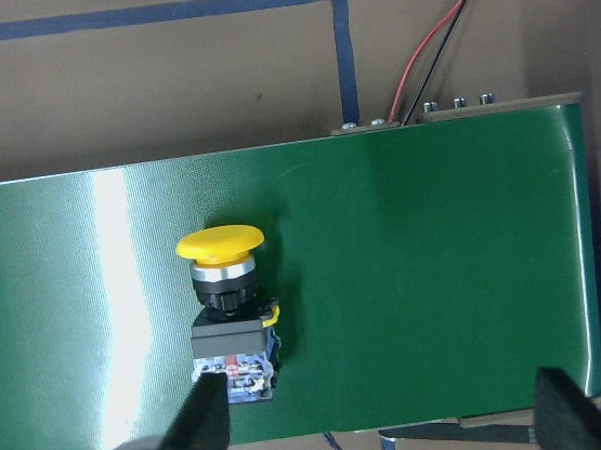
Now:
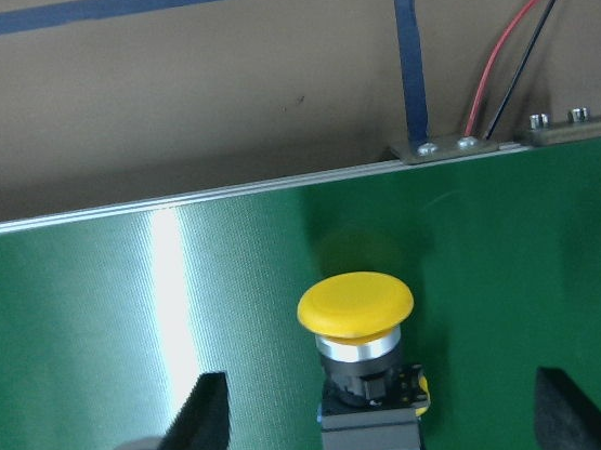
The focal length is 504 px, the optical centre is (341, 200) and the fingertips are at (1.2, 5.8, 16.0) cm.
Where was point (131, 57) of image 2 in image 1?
[123, 60]
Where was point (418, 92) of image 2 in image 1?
[352, 93]
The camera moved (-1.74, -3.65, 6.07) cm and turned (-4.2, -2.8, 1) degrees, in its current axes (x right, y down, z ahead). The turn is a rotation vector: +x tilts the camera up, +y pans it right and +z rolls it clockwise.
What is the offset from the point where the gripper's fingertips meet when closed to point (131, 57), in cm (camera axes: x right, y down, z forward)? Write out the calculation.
Same point in image 1: (123, 60)
Lens distortion: small
Corrected for the turn = (123, 60) rotated by (4.2, 2.8, -1) degrees = (144, 26)
Disparity in y = 26 - 57 = -31 px
Pixels from centre = 26 - 200 = -174 px
Depth = (focal length * move down - pixels from centre * move ahead) / disparity = (504 * (-3.65) - (-174) * 6.07) / (-31) = (-1839.6 - (-1056.18)) / (-31) = -783.42 / (-31) = 25.3 cm
Right of the camera = (x - centre x) * depth / focal length = (131 - 341) * 25.3 / 504 = -10.5 cm
Down from the camera = (y - centre y) * depth / focal length = (57 - 200) * 25.3 / 504 = -7.2 cm
From the fingertips = (right, down, depth) - fingertips = (-10.5, -7.2, 25.3) - (1.2, 5.8, 16.0) = (-11.7, -13.0, 9.3) cm
Would closing now pinch that exact spot? no
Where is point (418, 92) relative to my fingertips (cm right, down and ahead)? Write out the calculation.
Same point in image 1: (352, 93)
Lens distortion: small
Corrected for the turn = (352, 93) rotated by (4.2, 2.8, -1) degrees = (375, 53)
Disparity in x = 375 - 418 = -43 px
Pixels from centre = 375 - 341 = 34 px
Depth = (focal length * move right - pixels from centre * move ahead) / disparity = (504 * (-1.74) - 34 * 6.07) / (-43) = (-876.96 - 206.38) / (-43) = -1083.34 / (-43) = 25.2 cm
Right of the camera = (x - centre x) * depth / focal length = (418 - 341) * 25.2 / 504 = 3.8 cm
Down from the camera = (y - centre y) * depth / focal length = (92 - 200) * 25.2 / 504 = -5.4 cm
From the fingertips = (right, down, depth) - fingertips = (3.8, -5.4, 25.2) - (1.2, 5.8, 16.0) = (2.6, -11.2, 9.2) cm
Would closing now pinch that exact spot? no
